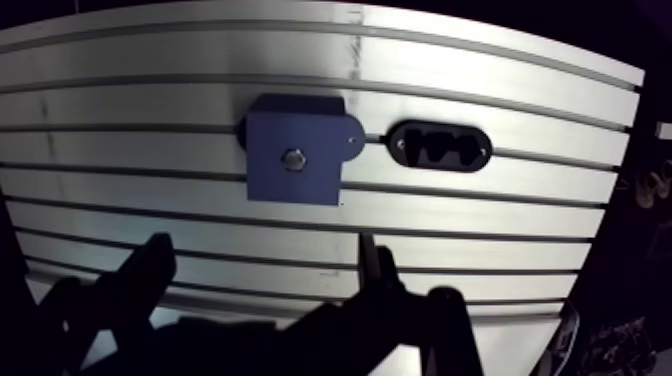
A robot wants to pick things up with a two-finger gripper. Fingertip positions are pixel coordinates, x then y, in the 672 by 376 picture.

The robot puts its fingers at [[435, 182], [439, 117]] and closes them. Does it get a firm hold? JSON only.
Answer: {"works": true}

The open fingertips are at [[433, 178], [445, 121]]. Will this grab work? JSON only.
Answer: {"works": true}

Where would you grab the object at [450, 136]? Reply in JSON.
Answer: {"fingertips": [[435, 178], [446, 120]]}

